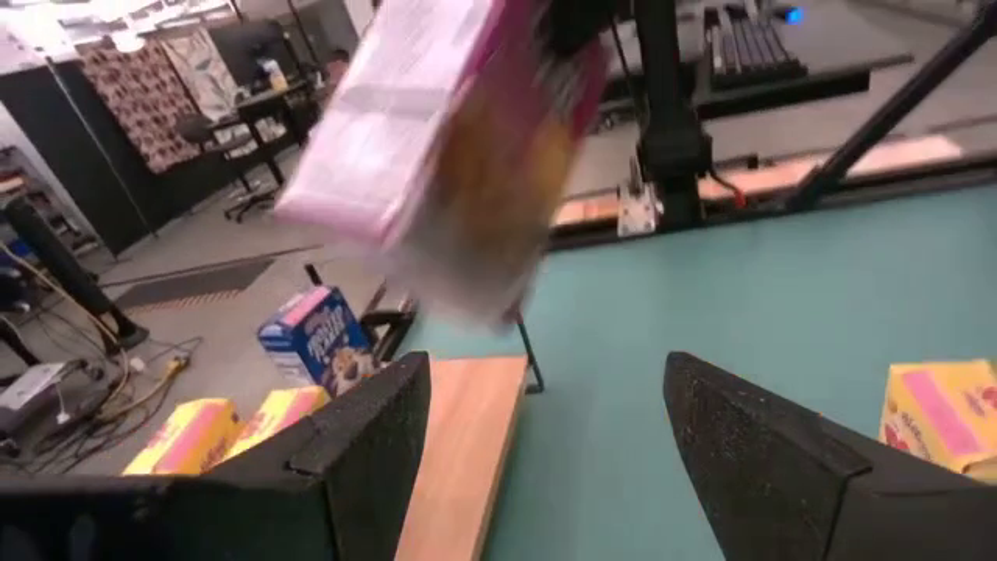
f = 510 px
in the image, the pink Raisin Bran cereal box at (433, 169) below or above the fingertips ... above
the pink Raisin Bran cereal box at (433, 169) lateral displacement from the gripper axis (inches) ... left 1.3
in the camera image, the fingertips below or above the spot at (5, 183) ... below
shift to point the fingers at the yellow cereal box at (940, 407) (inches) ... right 7.9, down 3.2
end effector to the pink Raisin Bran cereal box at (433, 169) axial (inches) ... 2.6
